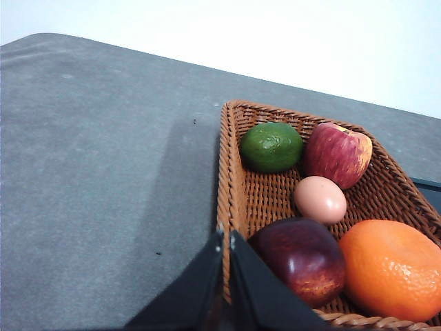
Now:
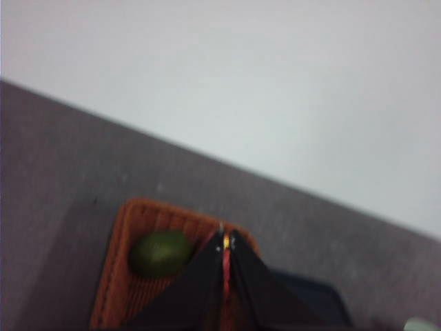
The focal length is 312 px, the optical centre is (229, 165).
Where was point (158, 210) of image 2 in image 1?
[259, 110]
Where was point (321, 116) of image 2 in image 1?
[423, 12]
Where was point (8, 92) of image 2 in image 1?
[99, 48]
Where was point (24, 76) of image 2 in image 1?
[110, 33]
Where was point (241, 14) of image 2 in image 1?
out of view
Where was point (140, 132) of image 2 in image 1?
[221, 71]
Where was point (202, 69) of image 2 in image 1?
out of view
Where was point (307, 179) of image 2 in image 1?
[413, 96]
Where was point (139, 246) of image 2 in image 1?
[249, 136]
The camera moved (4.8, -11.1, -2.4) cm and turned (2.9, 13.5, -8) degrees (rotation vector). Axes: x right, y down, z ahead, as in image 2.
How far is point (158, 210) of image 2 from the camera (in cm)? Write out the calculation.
Same point in image 1: (259, 110)
Lens distortion: small
Corrected for the turn = (259, 110) rotated by (-2.9, -13.5, 8) degrees = (192, 126)
Shift in y = 126 - 210 = -84 px
Pixels from centre = 126 - 165 = -39 px
Depth = (focal length · move down - pixels from centre · move ahead) / shift = (312 · (-11.1) - (-39) · (-2.4)) / (-84) = (-3463.2 - 93.6) / (-84) = -3556.8 / (-84) = 42.3 cm
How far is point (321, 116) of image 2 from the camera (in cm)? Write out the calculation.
Same point in image 1: (423, 12)
Lens distortion: small
Corrected for the turn = (423, 12) rotated by (-2.9, -13.5, 8) degrees = (345, 66)
Shift in y = 66 - 116 = -50 px
Pixels from centre = 66 - 165 = -99 px
Depth = (focal length · move down - pixels from centre · move ahead) / shift = (312 · (-11.1) - (-99) · (-2.4)) / (-50) = (-3463.2 - 237.6) / (-50) = -3700.8 / (-50) = 74.0 cm
